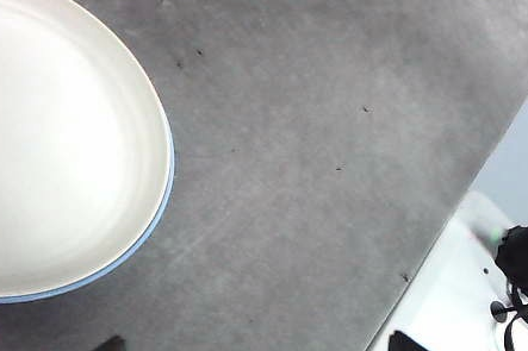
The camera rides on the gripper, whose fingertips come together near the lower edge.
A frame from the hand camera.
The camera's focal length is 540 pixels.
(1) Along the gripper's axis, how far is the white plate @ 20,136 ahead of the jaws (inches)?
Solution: 8.0
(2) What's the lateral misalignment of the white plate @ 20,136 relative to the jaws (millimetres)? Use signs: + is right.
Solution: -138
